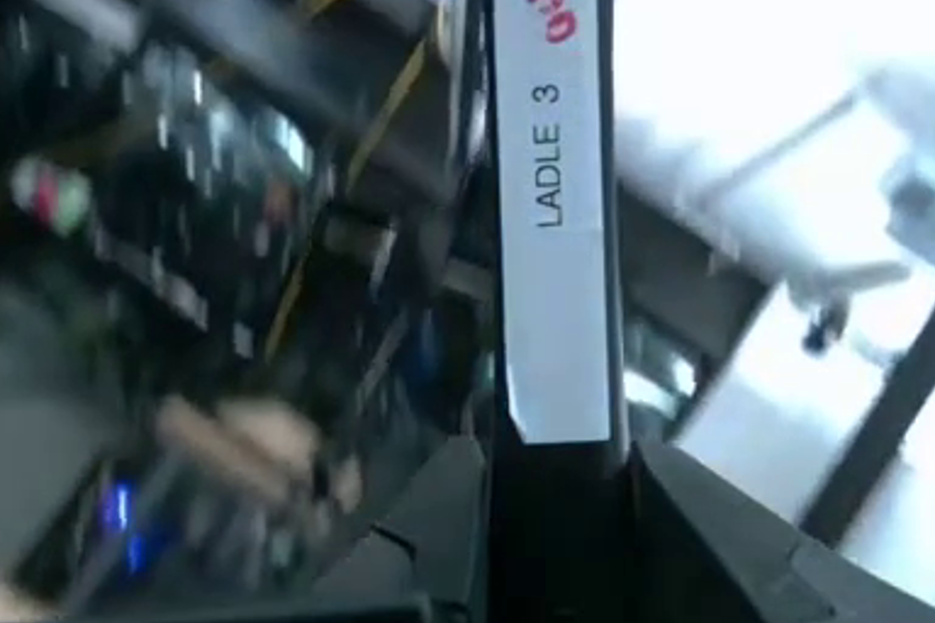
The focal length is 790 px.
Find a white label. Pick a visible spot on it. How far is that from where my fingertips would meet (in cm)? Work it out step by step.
Where the fingertips would meet: pixel (585, 479), depth ~ 11.0 cm
White label: pixel (541, 37), depth ~ 9.1 cm
Forward = object depth - fingertip depth = 9.1 - 11.0 = -1.9 cm
Right of the fingertips ~ -0.7 cm
Down from the fingertips ~ -5.4 cm
Total distance = sqrt(forward**2 + right**2 + down**2) = sqrt((-1.9)**2 + (-0.7)**2 + (-5.4)**2) = 5.8 cm
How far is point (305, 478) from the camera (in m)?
2.083
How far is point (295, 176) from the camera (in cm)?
456.6
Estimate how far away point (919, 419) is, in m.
0.727
